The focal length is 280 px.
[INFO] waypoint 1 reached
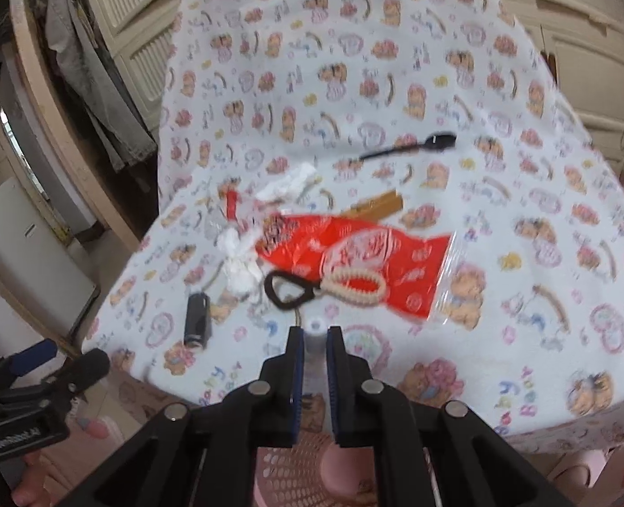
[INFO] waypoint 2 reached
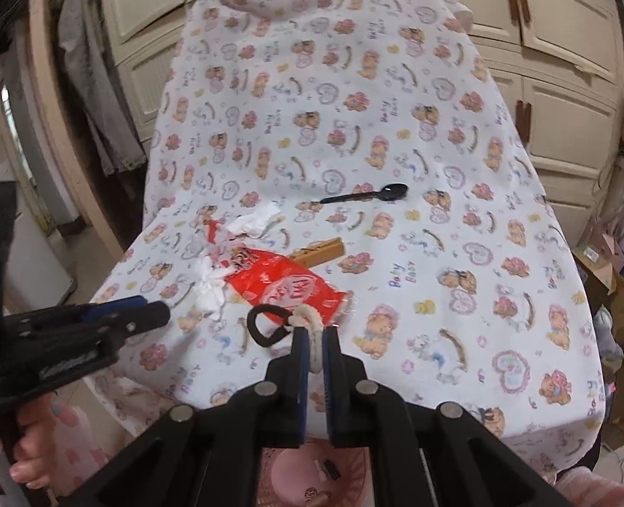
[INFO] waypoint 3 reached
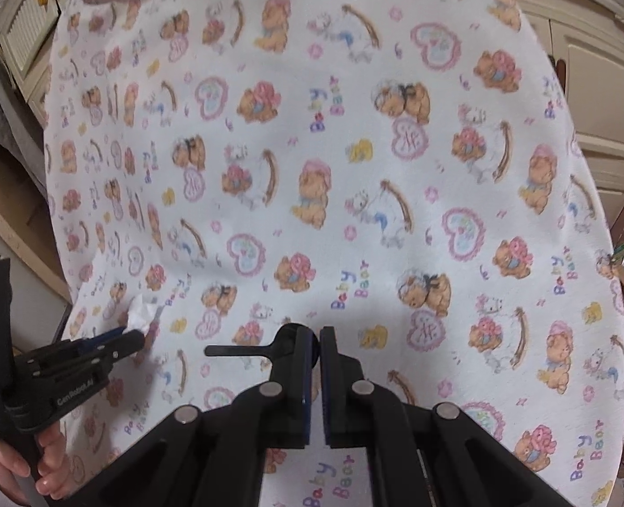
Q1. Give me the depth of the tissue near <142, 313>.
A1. 23.1 centimetres from the camera.

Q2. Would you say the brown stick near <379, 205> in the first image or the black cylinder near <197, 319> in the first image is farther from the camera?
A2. The brown stick, by depth.

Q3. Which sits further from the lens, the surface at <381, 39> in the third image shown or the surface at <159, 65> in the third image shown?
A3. My answer is the surface at <159, 65> in the third image shown.

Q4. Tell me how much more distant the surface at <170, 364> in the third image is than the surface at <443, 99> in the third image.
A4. By about 5.0 centimetres.

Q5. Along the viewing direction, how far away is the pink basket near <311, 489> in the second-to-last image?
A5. 38.7 centimetres or so.

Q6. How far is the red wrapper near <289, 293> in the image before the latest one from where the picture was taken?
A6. Approximately 22.4 centimetres.

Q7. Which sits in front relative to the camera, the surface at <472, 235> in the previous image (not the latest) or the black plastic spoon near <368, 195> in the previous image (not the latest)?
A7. The surface at <472, 235> in the previous image (not the latest) is nearer the lens.

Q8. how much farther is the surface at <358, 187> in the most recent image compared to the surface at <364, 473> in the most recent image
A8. Just about 6.8 centimetres.

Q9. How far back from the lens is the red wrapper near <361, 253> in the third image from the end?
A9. Roughly 17.3 centimetres from the viewpoint.

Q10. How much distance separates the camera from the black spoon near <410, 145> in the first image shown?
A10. About 28.1 centimetres.

